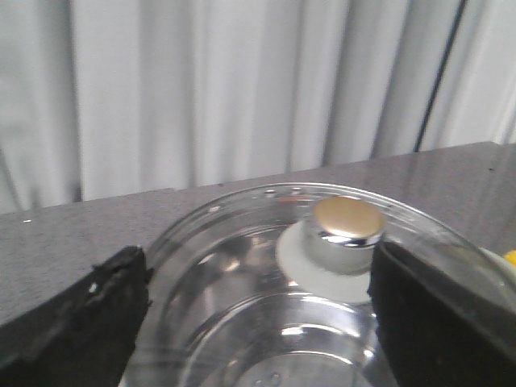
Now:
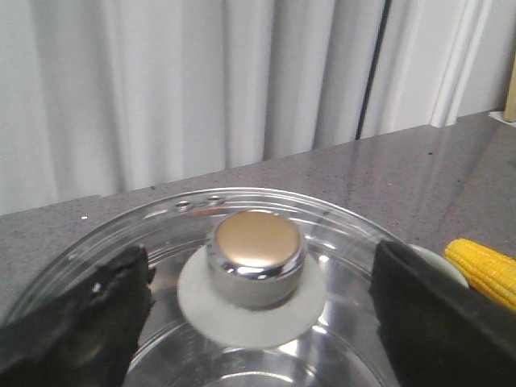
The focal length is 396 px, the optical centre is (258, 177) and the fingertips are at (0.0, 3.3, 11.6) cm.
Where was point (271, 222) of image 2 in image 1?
[358, 206]
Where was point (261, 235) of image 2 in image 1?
[350, 214]
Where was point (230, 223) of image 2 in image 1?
[325, 203]
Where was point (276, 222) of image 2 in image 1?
[362, 206]
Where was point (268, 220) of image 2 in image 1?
[356, 204]
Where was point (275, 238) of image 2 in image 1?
[362, 217]
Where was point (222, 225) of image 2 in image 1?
[318, 204]
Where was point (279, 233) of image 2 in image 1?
[365, 214]
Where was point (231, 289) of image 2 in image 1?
[325, 254]
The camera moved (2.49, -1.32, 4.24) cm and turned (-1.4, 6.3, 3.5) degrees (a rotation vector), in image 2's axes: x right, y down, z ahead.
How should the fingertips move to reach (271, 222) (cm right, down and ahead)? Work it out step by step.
Same point in image 1: (358, 206)
Lens distortion: small
With the camera's turn undone = (358, 206) rotated by (1.4, -6.3, -3.5) degrees = (314, 191)
Disparity in x = 314 - 271 = 43 px
Pixels from centre = 314 - 258 = 56 px
Depth = (focal length × move right - pixels from centre × move ahead) / disparity = (396 × 2.49 - 56 × 4.24) / 43 = (986.04 - 237.44) / 43 = 748.6 / 43 = 17.4 cm
Right of the camera = (x - centre x) × depth / focal length = (271 - 258) × 17.4 / 396 = 0.6 cm
Down from the camera = (y - centre y) × depth / focal length = (222 - 177) × 17.4 / 396 = 2.0 cm
Offset = (right, down, depth) - fingertips = (0.6, 2.0, 17.4) - (0.0, 3.3, 11.6) = (0.6, -1.3, 5.8) cm
Would the fingertips close on that exact spot? no
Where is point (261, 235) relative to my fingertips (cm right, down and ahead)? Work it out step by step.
Same point in image 1: (350, 214)
Lens distortion: small
With the camera's turn undone = (350, 214) rotated by (1.4, -6.3, -3.5) degrees = (307, 199)
Disparity in x = 307 - 261 = 46 px
Pixels from centre = 307 - 258 = 49 px
Depth = (focal length × move right - pixels from centre × move ahead) / disparity = (396 × 2.49 - 49 × 4.24) / 46 = (986.04 - 207.76) / 46 = 778.28 / 46 = 16.9 cm
Right of the camera = (x - centre x) × depth / focal length = (261 - 258) × 16.9 / 396 = 0.1 cm
Down from the camera = (y - centre y) × depth / focal length = (235 - 177) × 16.9 / 396 = 2.5 cm
Offset = (right, down, depth) - fingertips = (0.1, 2.5, 16.9) - (0.0, 3.3, 11.6) = (0.1, -0.8, 5.3) cm
Would the fingertips close on that exact spot? no
